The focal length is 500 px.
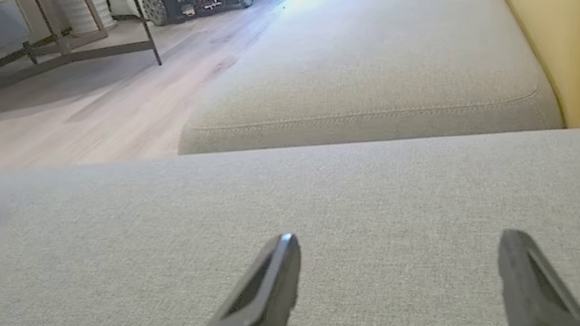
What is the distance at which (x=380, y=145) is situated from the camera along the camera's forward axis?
50.3 centimetres

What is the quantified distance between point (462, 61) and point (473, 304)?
516 millimetres

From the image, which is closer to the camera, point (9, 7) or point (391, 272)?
point (391, 272)

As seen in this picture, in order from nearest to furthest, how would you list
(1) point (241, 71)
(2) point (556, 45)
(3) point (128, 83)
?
(2) point (556, 45), (1) point (241, 71), (3) point (128, 83)

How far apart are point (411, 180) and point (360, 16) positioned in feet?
2.221

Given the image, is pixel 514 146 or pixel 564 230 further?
pixel 514 146

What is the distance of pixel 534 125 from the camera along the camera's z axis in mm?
622

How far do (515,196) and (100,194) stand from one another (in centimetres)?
39.1

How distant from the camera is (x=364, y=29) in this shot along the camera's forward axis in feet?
2.985

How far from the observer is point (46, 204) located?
0.532 m

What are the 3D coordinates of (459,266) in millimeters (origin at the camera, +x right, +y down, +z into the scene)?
(104, 64, 291)

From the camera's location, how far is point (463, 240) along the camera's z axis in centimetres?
31.2

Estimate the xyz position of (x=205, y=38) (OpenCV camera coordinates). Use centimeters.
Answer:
(-43.8, -66.2, 286.8)

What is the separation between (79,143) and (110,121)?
0.162 m

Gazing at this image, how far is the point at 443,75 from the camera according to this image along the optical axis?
67.9 cm

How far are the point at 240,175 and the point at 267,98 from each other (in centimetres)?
27.7

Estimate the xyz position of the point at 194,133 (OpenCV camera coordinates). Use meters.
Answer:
(-0.134, -0.040, 0.760)

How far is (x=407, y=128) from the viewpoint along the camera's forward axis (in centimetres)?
65.1

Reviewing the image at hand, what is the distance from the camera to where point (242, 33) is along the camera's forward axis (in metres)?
2.815

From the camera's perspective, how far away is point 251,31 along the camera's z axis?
2819 millimetres

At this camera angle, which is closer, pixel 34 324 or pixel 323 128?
pixel 34 324

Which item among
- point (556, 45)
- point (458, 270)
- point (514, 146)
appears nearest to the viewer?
point (458, 270)

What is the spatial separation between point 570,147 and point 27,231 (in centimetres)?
48.7
